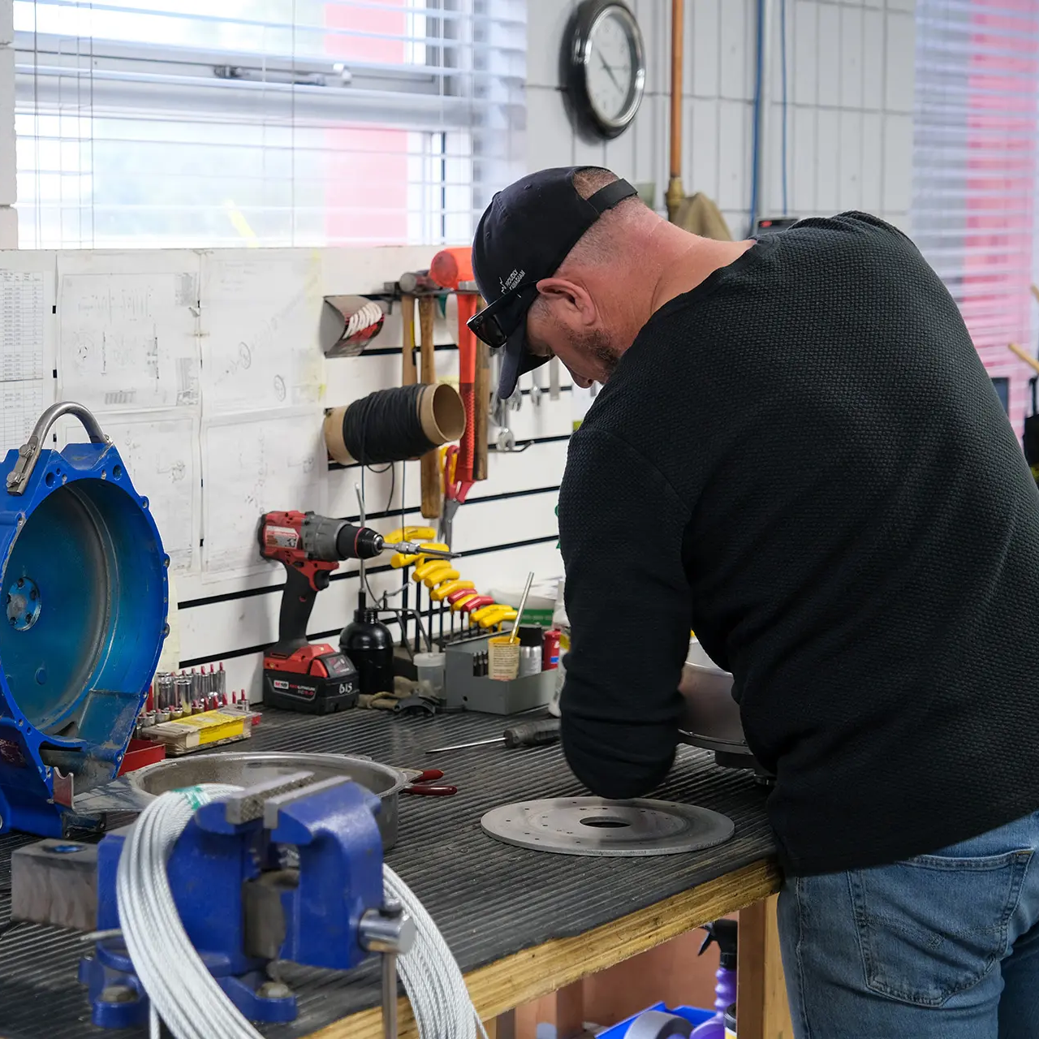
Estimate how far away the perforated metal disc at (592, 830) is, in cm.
197.6
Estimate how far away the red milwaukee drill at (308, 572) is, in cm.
265.8
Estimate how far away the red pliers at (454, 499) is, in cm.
298.8
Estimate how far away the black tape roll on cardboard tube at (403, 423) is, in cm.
273.6
